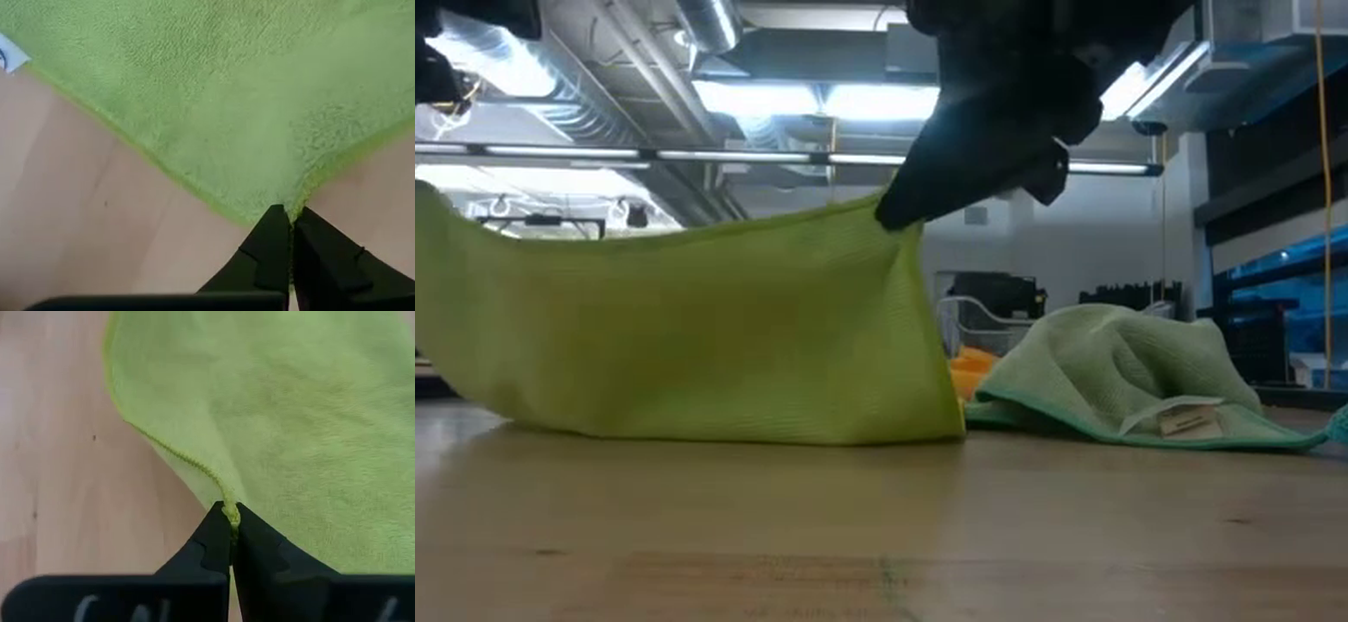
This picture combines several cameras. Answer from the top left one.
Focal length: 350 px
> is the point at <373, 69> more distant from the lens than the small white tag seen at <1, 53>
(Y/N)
N
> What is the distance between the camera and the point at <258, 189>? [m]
roughly 0.199 m
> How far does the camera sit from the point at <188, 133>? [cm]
roughly 20.9 cm
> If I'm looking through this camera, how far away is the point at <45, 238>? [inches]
roughly 9.4 in
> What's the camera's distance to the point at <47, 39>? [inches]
roughly 8.8 in
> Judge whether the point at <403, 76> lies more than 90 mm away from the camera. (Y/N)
Y
